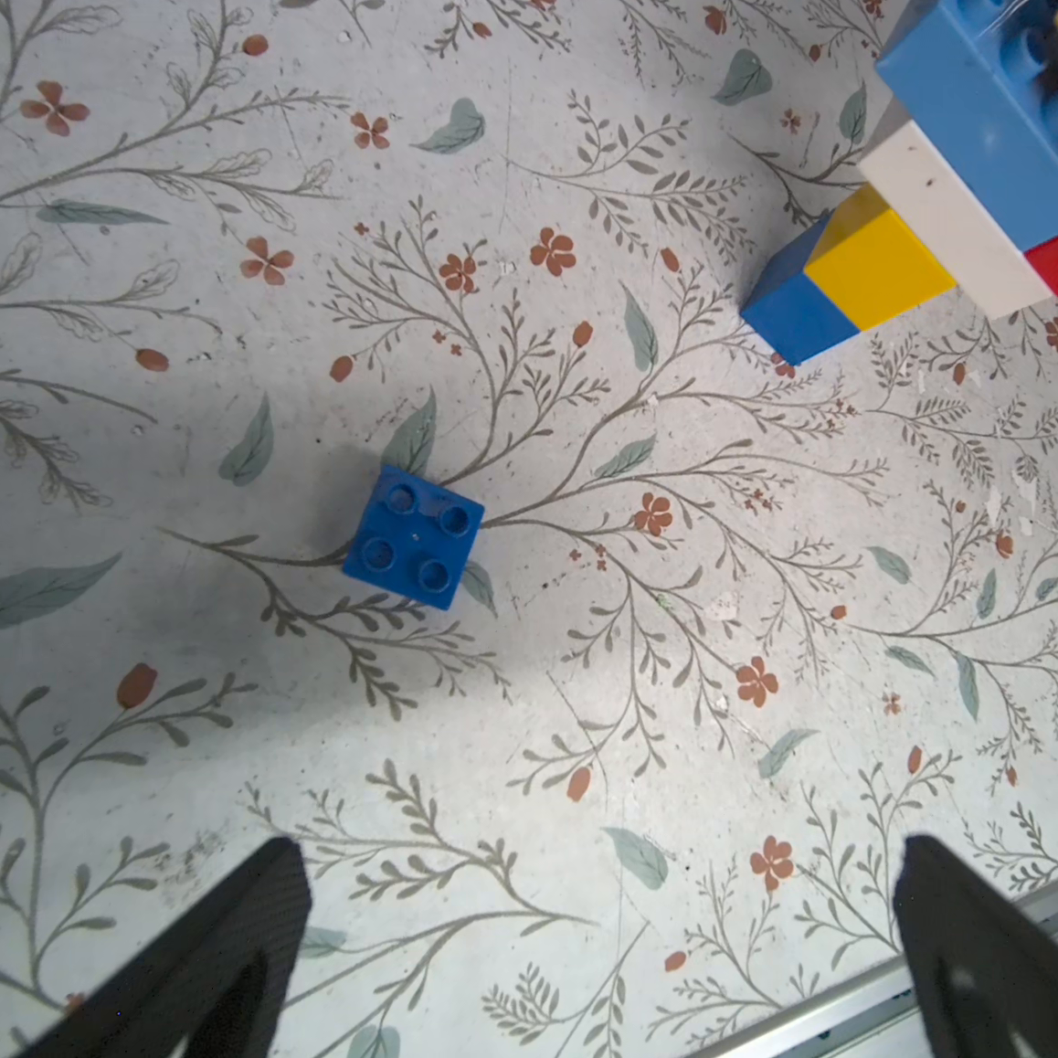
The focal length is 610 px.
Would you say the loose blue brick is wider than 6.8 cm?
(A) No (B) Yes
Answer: A
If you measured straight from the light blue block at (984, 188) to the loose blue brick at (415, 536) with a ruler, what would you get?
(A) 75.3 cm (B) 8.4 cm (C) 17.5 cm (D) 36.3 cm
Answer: C
